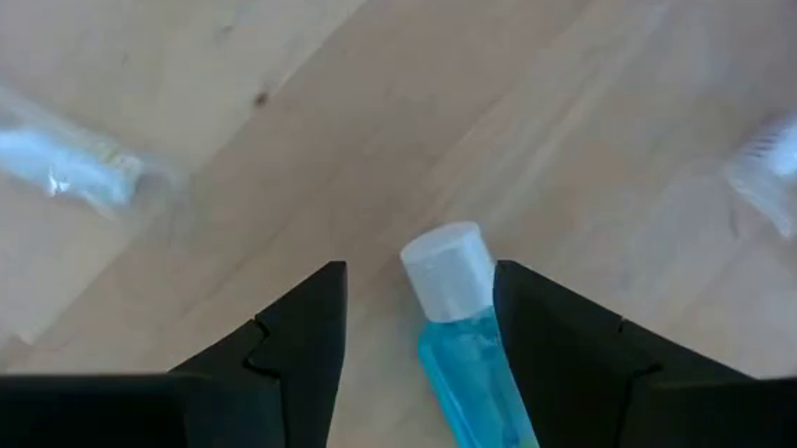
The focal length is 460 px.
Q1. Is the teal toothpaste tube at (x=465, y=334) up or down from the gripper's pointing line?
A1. Down.

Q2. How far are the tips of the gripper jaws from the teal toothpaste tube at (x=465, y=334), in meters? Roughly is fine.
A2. Roughly 0.03 m.

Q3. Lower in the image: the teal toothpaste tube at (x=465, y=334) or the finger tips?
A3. The teal toothpaste tube at (x=465, y=334).

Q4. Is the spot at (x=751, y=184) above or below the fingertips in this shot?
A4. Above.

